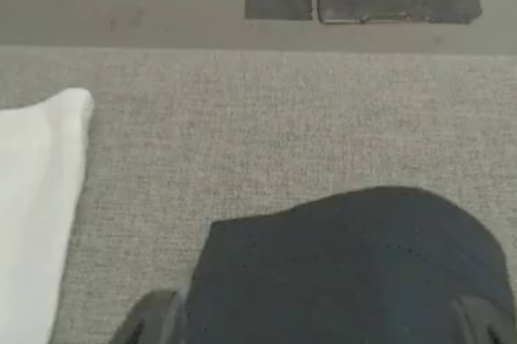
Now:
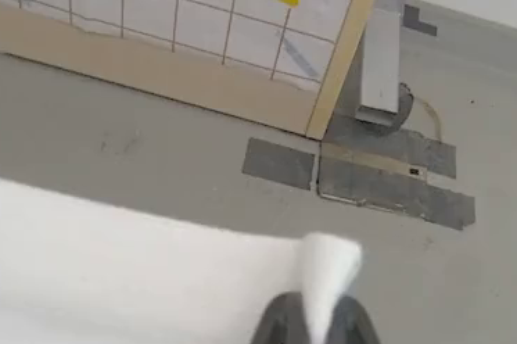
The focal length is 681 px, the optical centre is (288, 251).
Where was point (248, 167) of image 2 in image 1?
[250, 12]
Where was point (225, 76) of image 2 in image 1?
out of view
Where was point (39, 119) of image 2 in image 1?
[51, 14]
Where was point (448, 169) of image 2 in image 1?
out of view
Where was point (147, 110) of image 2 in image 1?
out of view
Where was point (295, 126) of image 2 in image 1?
out of view
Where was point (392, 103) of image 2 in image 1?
out of view
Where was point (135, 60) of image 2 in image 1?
out of view
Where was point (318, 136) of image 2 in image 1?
out of view
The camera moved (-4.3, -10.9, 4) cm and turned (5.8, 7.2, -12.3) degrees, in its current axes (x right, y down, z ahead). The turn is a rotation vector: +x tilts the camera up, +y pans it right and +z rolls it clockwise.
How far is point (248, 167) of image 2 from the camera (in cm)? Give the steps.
Match in image 1: (250, 12)
Lens distortion: small
With the camera's turn undone = (250, 12) rotated by (-5.8, -7.2, 12.3) degrees = (210, 73)
Disparity in y = 73 - 167 = -94 px
Pixels from centre = 73 - 251 = -178 px
Depth = (focal length * move down - pixels from centre * move ahead) / disparity = (681 * (-10.9) - (-178) * 4) / (-94) = (-7422.9 - (-712)) / (-94) = -6710.9 / (-94) = 71.4 cm
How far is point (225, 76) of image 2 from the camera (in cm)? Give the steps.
Match in image 1: out of view, so can't triangulate
Estimated depth ≈ 68.0 cm
